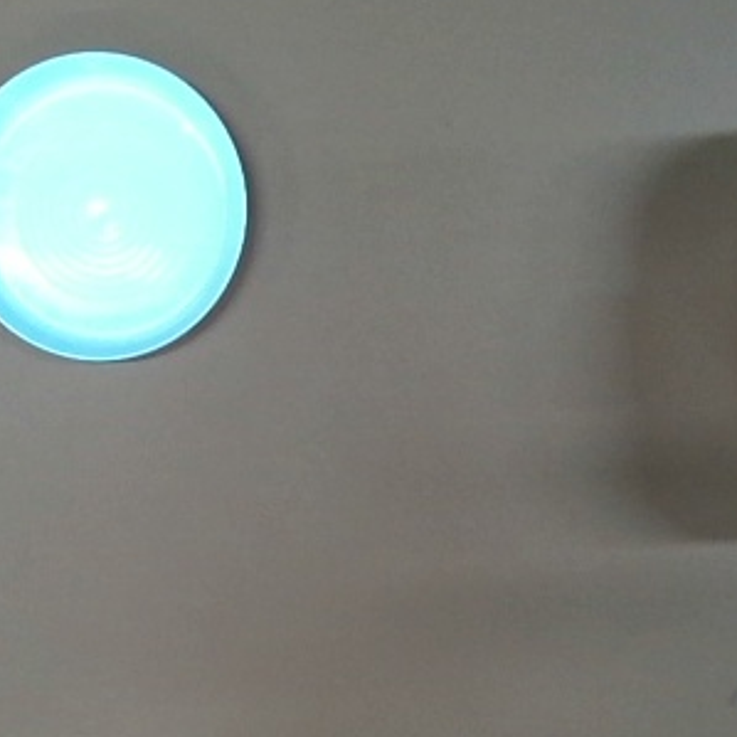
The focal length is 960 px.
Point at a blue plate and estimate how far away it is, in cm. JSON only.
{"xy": [94, 178], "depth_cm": 59.6}
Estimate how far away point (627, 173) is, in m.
0.59
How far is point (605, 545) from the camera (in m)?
0.63
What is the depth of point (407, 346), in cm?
61.3
